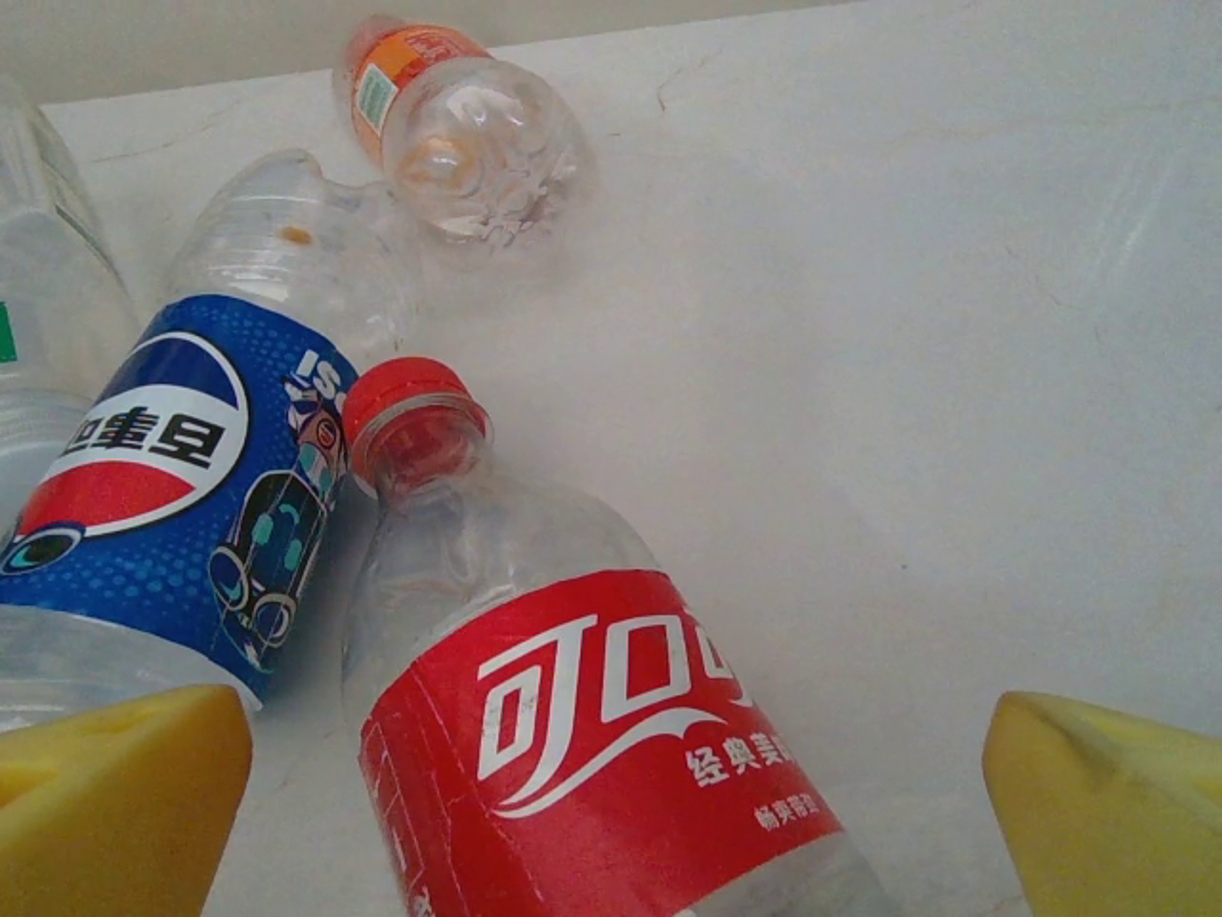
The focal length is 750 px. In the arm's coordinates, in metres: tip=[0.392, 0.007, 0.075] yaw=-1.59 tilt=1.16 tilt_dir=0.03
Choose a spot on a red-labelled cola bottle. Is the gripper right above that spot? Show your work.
Red-labelled cola bottle: at (573, 746)
Spot straight below the gripper: (618, 726)
Error right in the picture ≈ -0.006 m
Error up in the picture ≈ -0.003 m
Picture right, in the arm's axes = (cos(yaw), sin(yaw)) = (cos(-1.59), sin(-1.59)) = (-0.019, -1.000)
Picture up, in the arm's axes = (-sin(yaw), cos(yaw)) = (1.000, -0.019)
Move = error right × picture right + error up × picture up = -0.006 × (-0.019, -1.000) + (-0.003) × (1.000, -0.019) = (-0.003, 0.006) m
Goal = tip + move = (0.392, 0.007) + (-0.003, 0.006) = (0.389, 0.013) m
Length of the move = √((-0.003)² + 0.006²) = 0.007 m
Lined up (within 0.02 m)? 0.007 < 0.02, so yes
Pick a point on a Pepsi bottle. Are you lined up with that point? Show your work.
Pepsi bottle: at (172, 497)
Spot straight below the gripper: (618, 726)
Error right in the picture ≈ -0.081 m
Error up in the picture ≈ 0.045 m
Picture right, in the arm's axes = (cos(yaw), sin(yaw)) = (cos(-1.59), sin(-1.59)) = (-0.019, -1.000)
Picture up, in the arm's axes = (-sin(yaw), cos(yaw)) = (1.000, -0.019)
Move = error right × picture right + error up × picture up = -0.081 × (-0.019, -1.000) + 0.045 × (1.000, -0.019) = (0.047, 0.080) m
Goal = tip + move = (0.392, 0.007) + (0.047, 0.080) = (0.439, 0.087) m
Length of the move = √(0.047² + 0.080²) = 0.093 m
Lined up (within 0.02 m)? 0.093 ≥ 0.02, so no
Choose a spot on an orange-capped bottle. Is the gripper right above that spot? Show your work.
Orange-capped bottle: at (459, 134)
Spot straight below the gripper: (618, 726)
Error right in the picture ≈ -0.046 m
Error up in the picture ≈ 0.172 m
Picture right, in the arm's axes = (cos(yaw), sin(yaw)) = (cos(-1.59), sin(-1.59)) = (-0.019, -1.000)
Picture up, in the arm's axes = (-sin(yaw), cos(yaw)) = (1.000, -0.019)
Move = error right × picture right + error up × picture up = -0.046 × (-0.019, -1.000) + 0.172 × (1.000, -0.019) = (0.173, 0.043) m
Goal = tip + move = (0.392, 0.007) + (0.173, 0.043) = (0.565, 0.050) m
Length of the move = √(0.173² + 0.043²) = 0.178 m
Lined up (within 0.02 m)? 0.178 ≥ 0.02, so no
